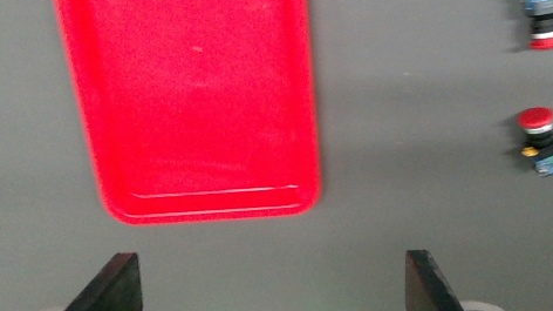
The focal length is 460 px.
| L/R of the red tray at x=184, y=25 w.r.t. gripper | left |
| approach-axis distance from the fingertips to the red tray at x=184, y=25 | 36 cm |
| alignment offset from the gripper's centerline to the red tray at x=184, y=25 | 13 cm left, 13 cm up |
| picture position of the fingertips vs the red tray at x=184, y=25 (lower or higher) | lower |
